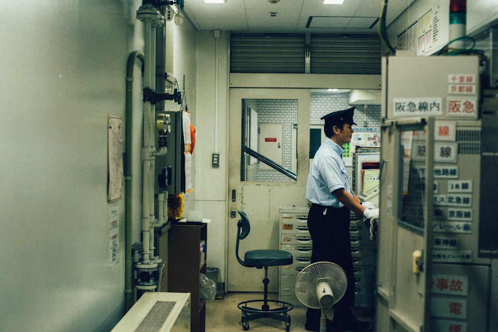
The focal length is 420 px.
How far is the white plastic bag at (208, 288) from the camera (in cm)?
357.0
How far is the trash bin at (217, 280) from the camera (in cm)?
448.4
